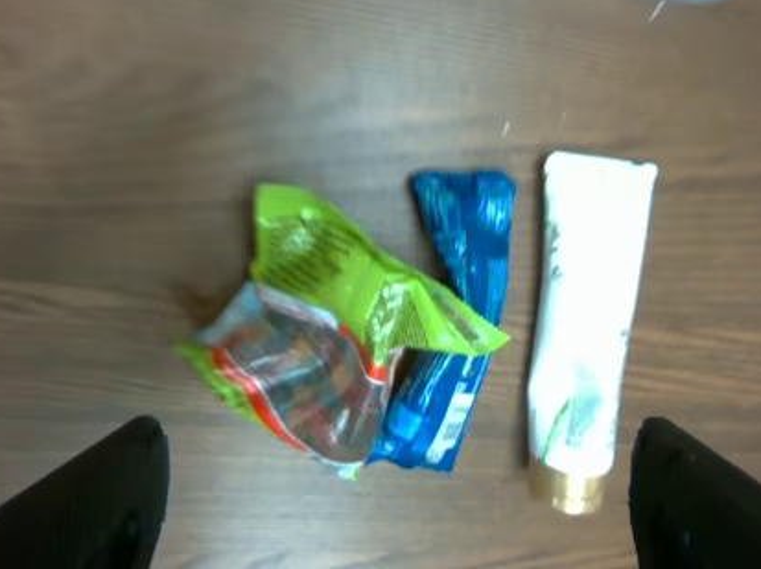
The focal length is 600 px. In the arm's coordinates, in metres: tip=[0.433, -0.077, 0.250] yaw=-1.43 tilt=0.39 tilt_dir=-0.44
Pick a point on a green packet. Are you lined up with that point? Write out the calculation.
Green packet: at (321, 262)
Going straight down, the gripper lands at: (295, 250)
Offset right in the picture ≈ 0.012 m
Offset up in the picture ≈ -0.005 m
Picture right, in the arm's axes = (cos(yaw), sin(yaw)) = (cos(-1.43), sin(-1.43)) = (0.140, -0.990)
Picture up, in the arm's axes = (-sin(yaw), cos(yaw)) = (0.990, 0.140)
Move = offset right × picture right + offset up × picture up = 0.012 × (0.140, -0.990) + (-0.005) × (0.990, 0.140) = (-0.003, -0.013) m
Goal = tip + move = (0.433, -0.077) + (-0.003, -0.013) = (0.430, -0.090) m
Distance to move = √((-0.003)² + (-0.013)²) = 0.013 m
Lined up (within 0.02 m)? 0.013 < 0.02, so yes
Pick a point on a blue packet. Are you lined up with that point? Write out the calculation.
Blue packet: at (465, 199)
Going straight down, the gripper lands at: (295, 250)
Offset right in the picture ≈ 0.096 m
Offset up in the picture ≈ 0.024 m
Picture right, in the arm's axes = (cos(yaw), sin(yaw)) = (cos(-1.43), sin(-1.43)) = (0.140, -0.990)
Picture up, in the arm's axes = (-sin(yaw), cos(yaw)) = (0.990, 0.140)
Move = offset right × picture right + offset up × picture up = 0.096 × (0.140, -0.990) + 0.024 × (0.990, 0.140) = (0.037, -0.092) m
Goal = tip + move = (0.433, -0.077) + (0.037, -0.092) = (0.470, -0.169) m
Distance to move = √(0.037² + (-0.092)²) = 0.099 m
Lined up (within 0.02 m)? 0.099 ≥ 0.02, so no
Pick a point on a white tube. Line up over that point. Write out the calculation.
White tube: at (599, 188)
Going straight down, the gripper lands at: (295, 250)
Offset right in the picture ≈ 0.185 m
Offset up in the picture ≈ 0.030 m
Picture right, in the arm's axes = (cos(yaw), sin(yaw)) = (cos(-1.43), sin(-1.43)) = (0.140, -0.990)
Picture up, in the arm's axes = (-sin(yaw), cos(yaw)) = (0.990, 0.140)
Move = offset right × picture right + offset up × picture up = 0.185 × (0.140, -0.990) + 0.030 × (0.990, 0.140) = (0.056, -0.179) m
Goal = tip + move = (0.433, -0.077) + (0.056, -0.179) = (0.489, -0.256) m
Distance to move = √(0.056² + (-0.179)²) = 0.188 m
Lined up before moving (within 0.02 m)? 0.188 ≥ 0.02, so no
